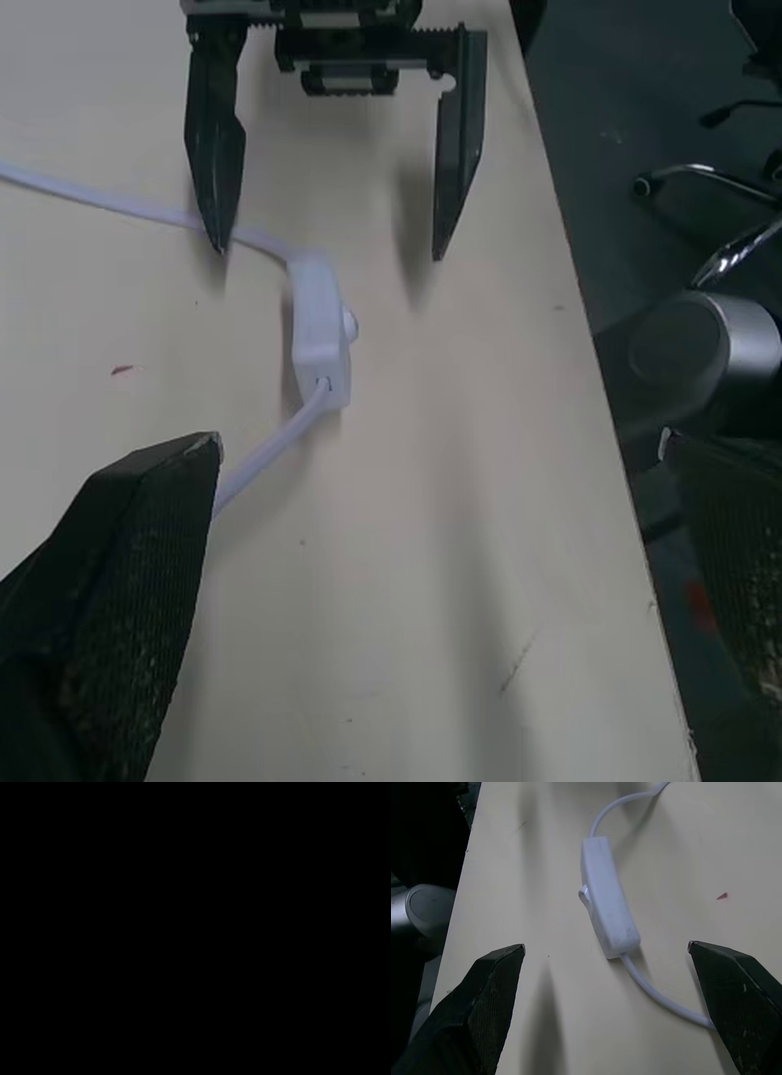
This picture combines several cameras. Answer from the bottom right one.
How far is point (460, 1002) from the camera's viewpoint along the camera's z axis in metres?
0.059

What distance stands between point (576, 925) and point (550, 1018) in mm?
53

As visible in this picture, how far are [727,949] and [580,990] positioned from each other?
6.9 centimetres

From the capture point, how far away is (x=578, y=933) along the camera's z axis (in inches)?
5.47

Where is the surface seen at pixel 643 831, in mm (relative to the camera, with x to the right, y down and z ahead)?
(44, -72, 178)

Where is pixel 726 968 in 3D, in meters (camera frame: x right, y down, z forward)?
(0.046, 0.013, 0.076)

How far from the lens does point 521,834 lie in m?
0.188

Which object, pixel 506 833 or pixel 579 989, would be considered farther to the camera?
pixel 506 833

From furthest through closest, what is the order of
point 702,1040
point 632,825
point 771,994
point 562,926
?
point 632,825 → point 562,926 → point 702,1040 → point 771,994

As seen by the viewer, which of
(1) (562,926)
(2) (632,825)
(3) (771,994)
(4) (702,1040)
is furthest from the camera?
(2) (632,825)

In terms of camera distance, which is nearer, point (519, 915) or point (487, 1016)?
point (487, 1016)

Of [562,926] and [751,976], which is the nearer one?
[751,976]

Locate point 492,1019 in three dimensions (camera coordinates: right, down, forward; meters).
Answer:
(-0.026, 0.026, 0.067)

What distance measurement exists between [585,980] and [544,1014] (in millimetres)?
27

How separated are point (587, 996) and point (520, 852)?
0.118 metres

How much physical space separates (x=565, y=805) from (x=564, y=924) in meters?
0.111

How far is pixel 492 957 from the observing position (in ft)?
0.259

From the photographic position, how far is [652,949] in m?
0.128

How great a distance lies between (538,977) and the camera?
0.422 ft

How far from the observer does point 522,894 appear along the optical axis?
0.159m

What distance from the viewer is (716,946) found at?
0.293ft

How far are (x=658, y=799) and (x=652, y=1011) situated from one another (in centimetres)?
16.6

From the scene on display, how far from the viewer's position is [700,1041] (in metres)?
0.101
